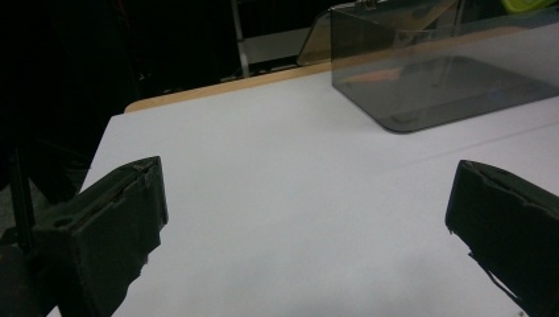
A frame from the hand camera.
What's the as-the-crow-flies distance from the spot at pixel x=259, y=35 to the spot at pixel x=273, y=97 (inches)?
approximately 56.1 inches
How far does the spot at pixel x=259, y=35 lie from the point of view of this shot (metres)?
approximately 1.662 metres
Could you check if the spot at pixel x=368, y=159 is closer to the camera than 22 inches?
yes
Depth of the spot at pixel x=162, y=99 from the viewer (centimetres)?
approximately 47.8 centimetres
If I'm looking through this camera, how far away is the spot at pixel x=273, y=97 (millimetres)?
approximately 392 millimetres
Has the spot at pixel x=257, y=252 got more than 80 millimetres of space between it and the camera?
yes
